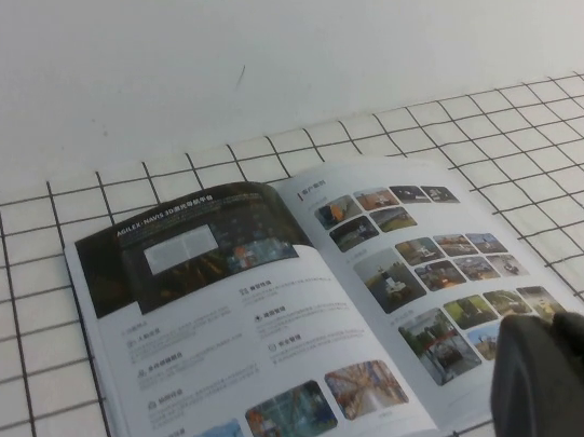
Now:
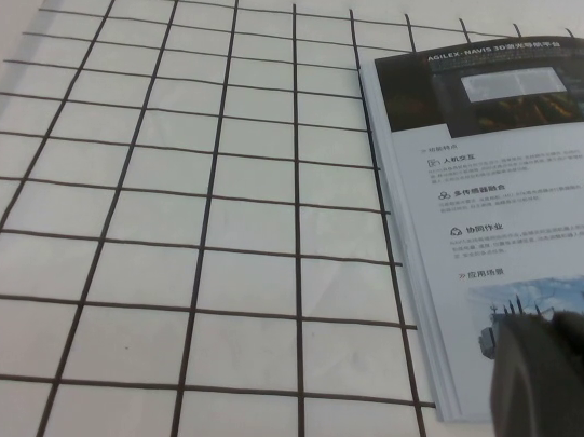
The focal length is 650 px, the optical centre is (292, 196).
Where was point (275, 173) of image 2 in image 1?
[8, 397]
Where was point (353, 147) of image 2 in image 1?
[70, 341]
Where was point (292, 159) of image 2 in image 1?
[20, 375]
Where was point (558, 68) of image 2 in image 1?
[212, 224]
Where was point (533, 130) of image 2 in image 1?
[197, 292]
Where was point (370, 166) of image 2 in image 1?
[86, 357]
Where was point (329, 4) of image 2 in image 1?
[28, 183]
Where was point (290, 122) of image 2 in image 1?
[14, 335]
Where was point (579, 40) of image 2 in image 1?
[225, 187]
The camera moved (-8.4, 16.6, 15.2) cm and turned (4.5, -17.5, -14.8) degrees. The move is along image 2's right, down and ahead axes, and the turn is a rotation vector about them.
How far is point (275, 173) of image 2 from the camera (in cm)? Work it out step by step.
Same point in image 1: (8, 397)
Lens distortion: small
Without the rotation = (8, 397) rotated by (-4.5, 17.5, 14.8) degrees = (173, 383)
Parallax in y = 383 − 173 = 210 px
Pixels from centre = 383 − 196 = 187 px
Depth = (focal length × move down − pixels from centre × move ahead) / parallax = (650 × 16.6 − 187 × 15.2) / 210 = (10790 − 2842.4) / 210 = 7947.6 / 210 = 37.8 cm
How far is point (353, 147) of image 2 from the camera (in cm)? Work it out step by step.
Same point in image 1: (70, 341)
Lens distortion: small
Without the rotation = (70, 341) rotated by (-4.5, 17.5, 14.8) degrees = (238, 350)
Parallax in y = 350 − 147 = 203 px
Pixels from centre = 350 − 196 = 154 px
Depth = (focal length × move down − pixels from centre × move ahead) / parallax = (650 × 16.6 − 154 × 15.2) / 203 = (10790 − 2340.8) / 203 = 8449.2 / 203 = 41.6 cm
